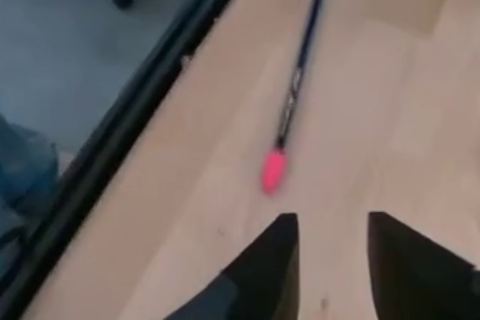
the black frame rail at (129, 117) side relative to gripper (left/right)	left
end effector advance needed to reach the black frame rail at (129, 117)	18.3 centimetres
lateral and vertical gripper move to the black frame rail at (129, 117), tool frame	left: 11.7 centimetres, then down: 2.0 centimetres
